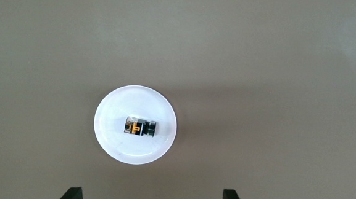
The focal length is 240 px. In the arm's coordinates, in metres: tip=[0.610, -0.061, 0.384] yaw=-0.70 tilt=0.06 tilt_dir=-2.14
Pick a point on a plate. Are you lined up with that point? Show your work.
Plate: at (120, 144)
Where the gripper would land: (162, 105)
Gap right in the picture ≈ -0.098 m
Gap up in the picture ≈ -0.092 m
Picture right, in the arm's axes = (cos(yaw), sin(yaw)) = (cos(-0.70), sin(-0.70)) = (0.765, -0.644)
Picture up, in the arm's axes = (-sin(yaw), cos(yaw)) = (0.644, 0.765)
Move = gap right · picture right + gap up · picture up = -0.098 · (0.765, -0.644) + (-0.092) · (0.644, 0.765) = (-0.134, -0.007) m
Target = tip + move = (0.610, -0.061) + (-0.134, -0.007) = (0.476, -0.068) m
Length of the move = √((-0.134)² + (-0.007)²) = 0.134 m
Lined up (within 0.02 m)? 0.134 ≥ 0.02, so no
